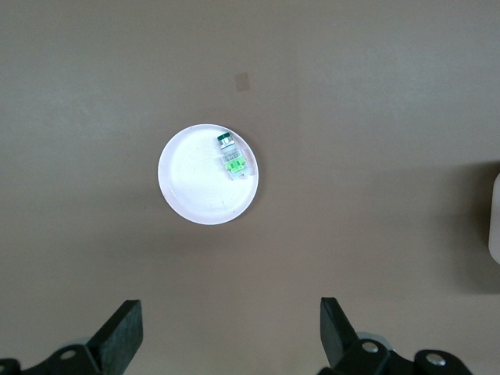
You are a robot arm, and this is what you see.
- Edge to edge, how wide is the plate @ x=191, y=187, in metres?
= 0.186
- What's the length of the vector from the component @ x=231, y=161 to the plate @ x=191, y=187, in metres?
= 0.099
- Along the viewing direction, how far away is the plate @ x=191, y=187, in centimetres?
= 57.1
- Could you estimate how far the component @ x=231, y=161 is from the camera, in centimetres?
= 53.0
